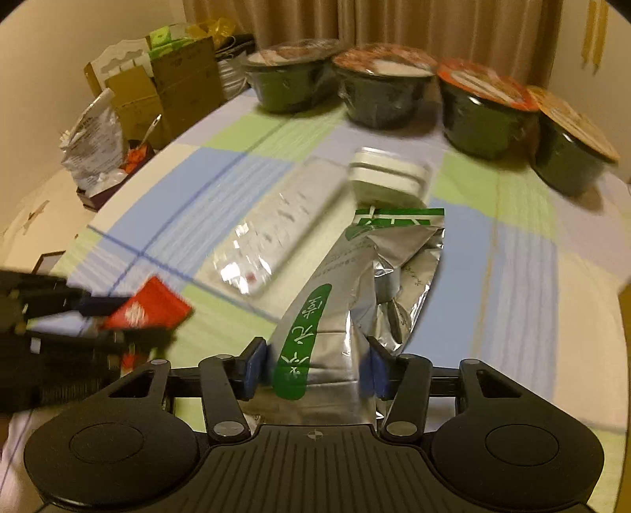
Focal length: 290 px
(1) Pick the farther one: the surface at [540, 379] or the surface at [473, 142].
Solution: the surface at [473, 142]
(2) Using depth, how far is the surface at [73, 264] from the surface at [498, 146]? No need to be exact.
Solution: 500 millimetres
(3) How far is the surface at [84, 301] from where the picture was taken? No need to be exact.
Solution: 158 millimetres
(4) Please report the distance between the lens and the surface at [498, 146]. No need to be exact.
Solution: 277 millimetres
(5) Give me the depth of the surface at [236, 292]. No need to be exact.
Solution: 213 millimetres
